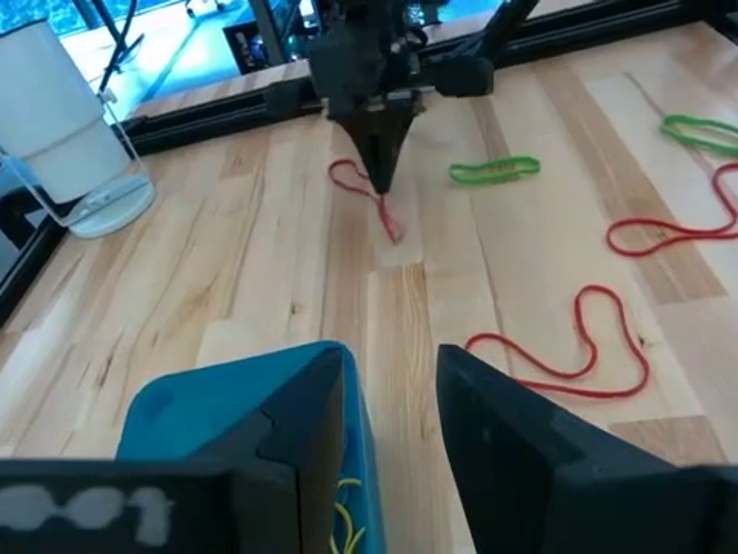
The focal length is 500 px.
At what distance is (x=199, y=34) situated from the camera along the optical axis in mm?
3418

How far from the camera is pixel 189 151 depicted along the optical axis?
0.64 meters

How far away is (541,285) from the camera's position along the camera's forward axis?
342 mm

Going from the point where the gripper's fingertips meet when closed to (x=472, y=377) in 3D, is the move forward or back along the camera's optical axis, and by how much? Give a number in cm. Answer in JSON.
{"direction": "back", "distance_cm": 2.2}

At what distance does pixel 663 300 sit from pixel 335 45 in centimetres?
26.8

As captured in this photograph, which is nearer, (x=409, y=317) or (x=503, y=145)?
(x=409, y=317)

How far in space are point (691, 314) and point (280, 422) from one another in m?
0.31

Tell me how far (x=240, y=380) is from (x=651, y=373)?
0.23m

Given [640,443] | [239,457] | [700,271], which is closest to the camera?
[239,457]

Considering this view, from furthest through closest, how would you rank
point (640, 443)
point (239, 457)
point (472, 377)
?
1. point (640, 443)
2. point (472, 377)
3. point (239, 457)

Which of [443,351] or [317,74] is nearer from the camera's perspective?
[443,351]

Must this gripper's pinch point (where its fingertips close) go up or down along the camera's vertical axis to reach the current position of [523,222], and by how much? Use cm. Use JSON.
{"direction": "up", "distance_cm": 6.3}

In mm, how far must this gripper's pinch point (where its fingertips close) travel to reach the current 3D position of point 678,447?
212

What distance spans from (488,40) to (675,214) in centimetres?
32.1

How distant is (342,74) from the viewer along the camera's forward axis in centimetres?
35.4

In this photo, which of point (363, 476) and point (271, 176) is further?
point (271, 176)

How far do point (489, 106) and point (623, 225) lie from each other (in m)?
0.23

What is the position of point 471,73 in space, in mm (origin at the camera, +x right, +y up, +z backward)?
(74, 148, -366)

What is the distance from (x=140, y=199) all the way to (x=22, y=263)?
0.451 ft

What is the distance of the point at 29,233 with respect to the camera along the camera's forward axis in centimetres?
59.0

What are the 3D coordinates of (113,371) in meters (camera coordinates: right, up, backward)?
(-0.201, -0.074, -0.380)

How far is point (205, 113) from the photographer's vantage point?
26.49 inches

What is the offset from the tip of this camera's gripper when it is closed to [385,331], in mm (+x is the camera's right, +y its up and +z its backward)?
(5, -18, -236)

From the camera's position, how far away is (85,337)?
418 millimetres

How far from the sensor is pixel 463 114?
1.741 ft

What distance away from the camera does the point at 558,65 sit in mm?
560

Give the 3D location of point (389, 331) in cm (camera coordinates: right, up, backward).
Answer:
(1.4, -3.8, -34.5)
